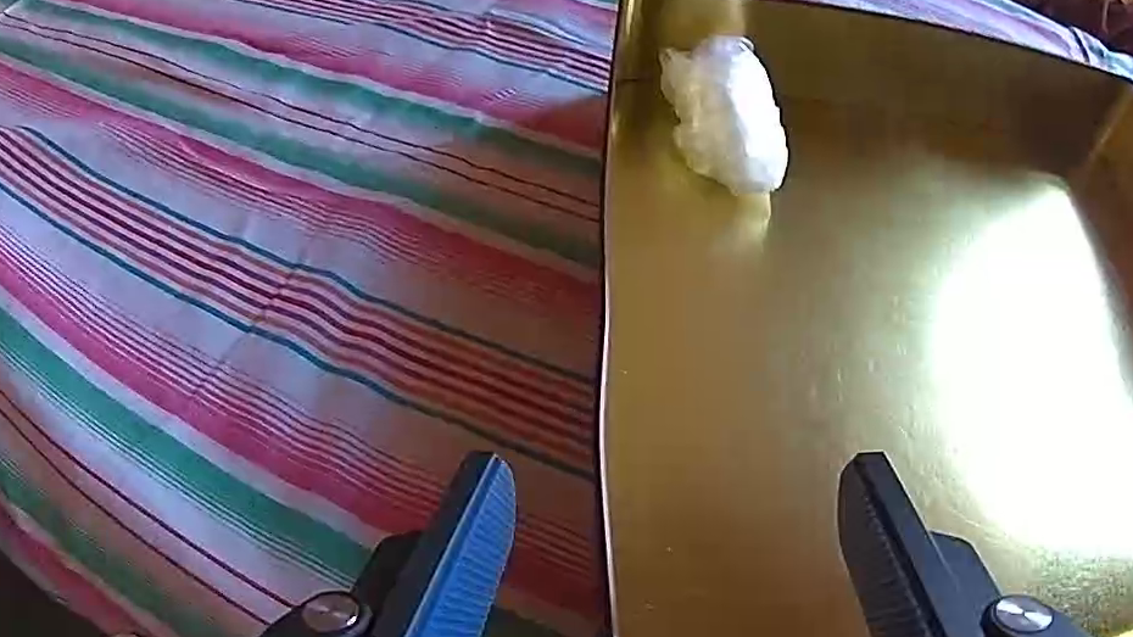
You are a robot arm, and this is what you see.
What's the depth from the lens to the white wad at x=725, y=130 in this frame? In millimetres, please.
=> 277 millimeters.
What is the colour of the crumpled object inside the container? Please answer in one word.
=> White
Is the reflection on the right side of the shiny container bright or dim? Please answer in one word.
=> Bright
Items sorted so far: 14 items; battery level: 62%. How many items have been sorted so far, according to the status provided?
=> According to the status, 14 items have been sorted so far.
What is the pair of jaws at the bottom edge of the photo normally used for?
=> The jaws are normally used for grasping and holding objects.
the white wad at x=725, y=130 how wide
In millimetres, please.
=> 42 millimeters.
